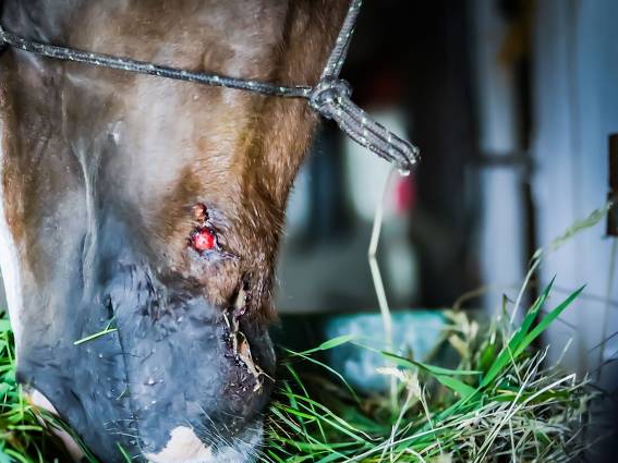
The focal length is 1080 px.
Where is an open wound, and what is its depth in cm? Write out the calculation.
Pixel: (205, 234)
Edge pixels: (195, 205), (213, 255)
Apparent span = sqrt((213 - 195)**2 + (255 - 205)**2) = 53 px
Physical span ~ 3.3 cm
Distance from the camera = focal length * physical span / apparent span = 1080 * 3.3 / 53 = 67.2 cm
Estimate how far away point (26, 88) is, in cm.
72.5
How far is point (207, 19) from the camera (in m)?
0.67
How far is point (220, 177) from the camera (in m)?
0.68
